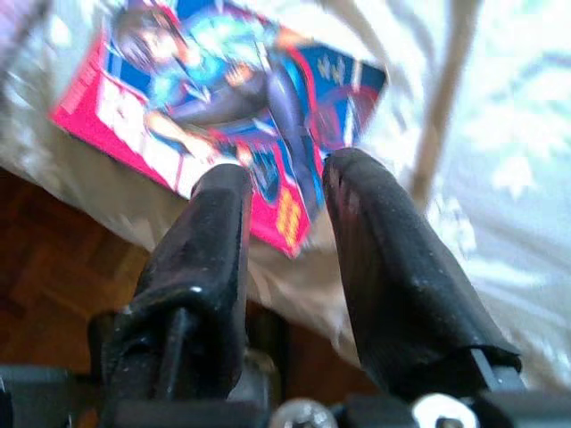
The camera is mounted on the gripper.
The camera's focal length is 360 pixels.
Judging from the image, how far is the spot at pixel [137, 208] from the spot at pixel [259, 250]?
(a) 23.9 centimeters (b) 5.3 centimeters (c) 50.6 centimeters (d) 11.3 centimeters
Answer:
d
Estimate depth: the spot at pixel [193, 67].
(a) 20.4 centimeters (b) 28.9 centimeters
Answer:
b
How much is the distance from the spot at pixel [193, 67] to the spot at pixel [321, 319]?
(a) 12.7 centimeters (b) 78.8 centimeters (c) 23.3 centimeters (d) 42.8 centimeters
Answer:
c
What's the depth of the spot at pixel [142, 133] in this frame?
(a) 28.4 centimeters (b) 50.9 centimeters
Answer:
a
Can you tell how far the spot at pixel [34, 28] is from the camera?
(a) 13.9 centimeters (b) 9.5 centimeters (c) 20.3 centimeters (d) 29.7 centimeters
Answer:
d
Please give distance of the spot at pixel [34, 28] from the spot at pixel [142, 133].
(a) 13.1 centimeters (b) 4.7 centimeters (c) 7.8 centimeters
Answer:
a
